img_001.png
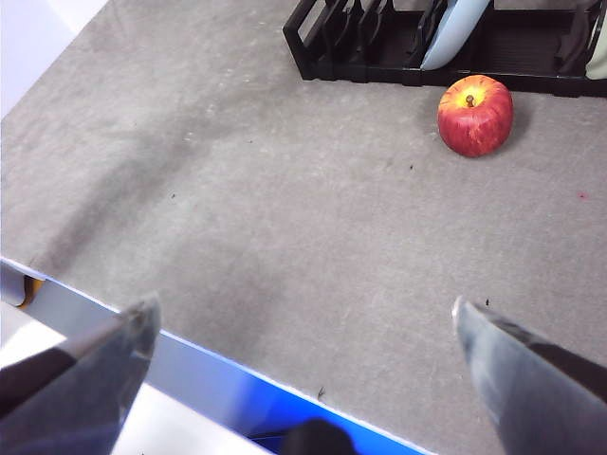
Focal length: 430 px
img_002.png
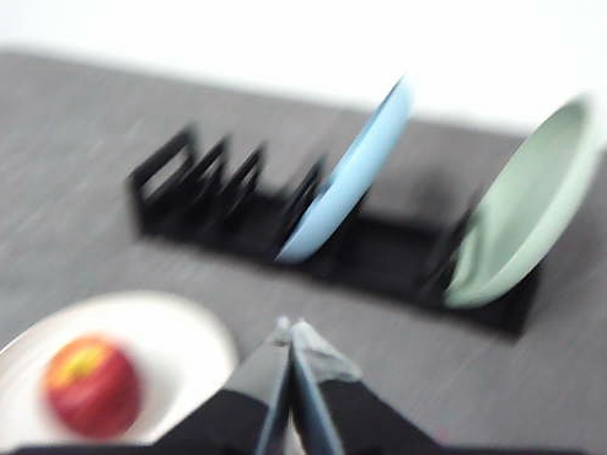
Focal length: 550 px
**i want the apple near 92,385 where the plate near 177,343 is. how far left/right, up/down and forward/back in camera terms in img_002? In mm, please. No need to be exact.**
36 millimeters to the right, 8 millimeters up, 101 millimeters forward

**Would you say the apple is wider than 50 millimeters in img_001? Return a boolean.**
True

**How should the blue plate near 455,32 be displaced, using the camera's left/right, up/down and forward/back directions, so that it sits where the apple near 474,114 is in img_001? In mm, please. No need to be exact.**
16 millimeters to the right, 77 millimeters down, 6 millimeters back

